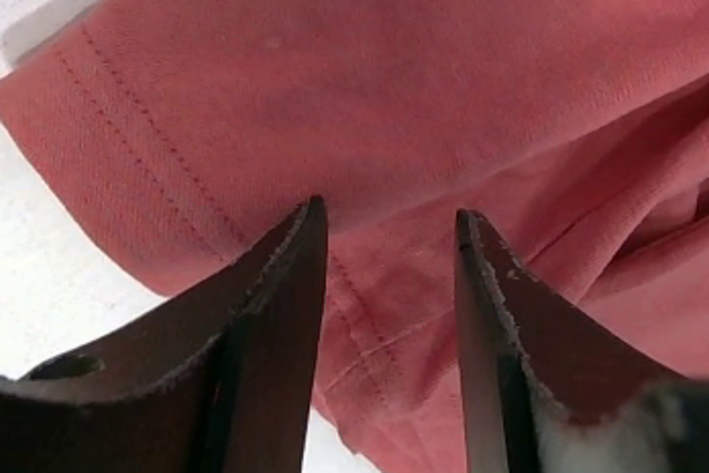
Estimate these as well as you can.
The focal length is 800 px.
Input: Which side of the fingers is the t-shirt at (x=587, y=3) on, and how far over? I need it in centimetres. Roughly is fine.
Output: 4 centimetres to the right
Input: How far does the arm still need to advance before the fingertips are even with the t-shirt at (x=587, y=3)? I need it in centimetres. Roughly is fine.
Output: 4 centimetres
